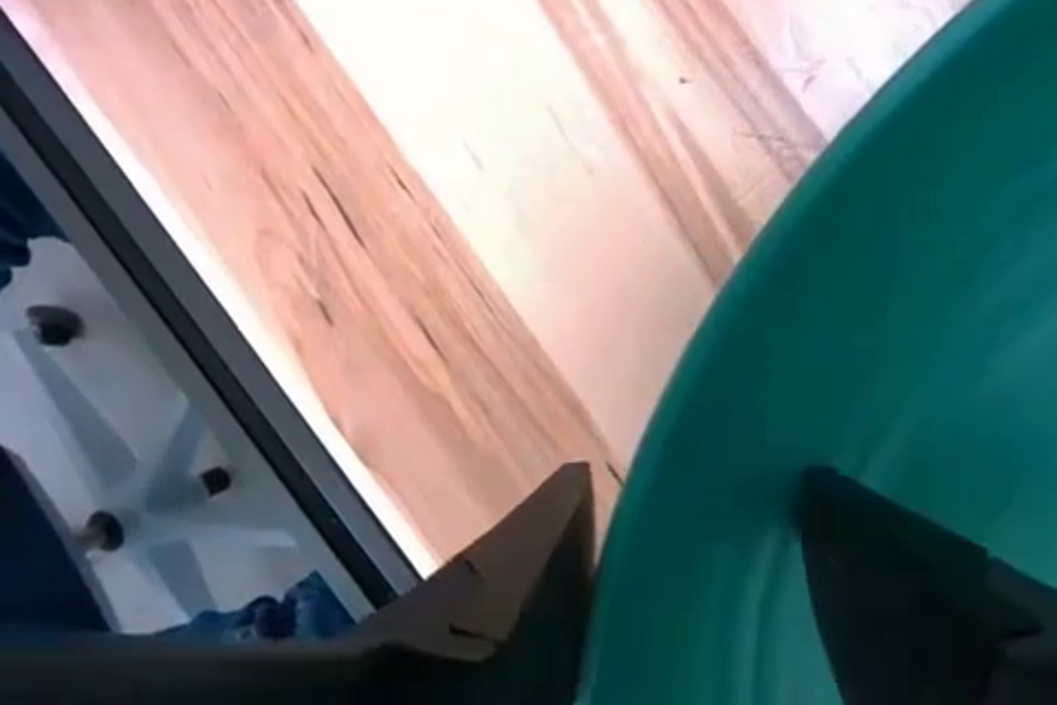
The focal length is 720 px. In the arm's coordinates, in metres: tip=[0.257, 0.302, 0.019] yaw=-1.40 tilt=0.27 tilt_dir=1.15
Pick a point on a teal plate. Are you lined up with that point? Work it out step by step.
Teal plate: pixel (1014, 331)
Spot straight below the gripper: (703, 500)
Offset right in the picture ≈ 0.046 m
Offset up in the picture ≈ 0.026 m
Picture right, in the arm's axes = (cos(yaw), sin(yaw)) = (cos(-1.40), sin(-1.40)) = (0.170, -0.985)
Picture up, in the arm's axes = (-sin(yaw), cos(yaw)) = (0.985, 0.170)
Move = offset right × picture right + offset up × picture up = 0.046 × (0.170, -0.985) + 0.026 × (0.985, 0.170) = (0.033, -0.041) m
Goal = tip + move = (0.257, 0.302) + (0.033, -0.041) = (0.290, 0.261) m
Length of the move = √(0.033² + (-0.041)²) = 0.053 m
Lined up (within 0.02 m)? 0.053 ≥ 0.02, so no
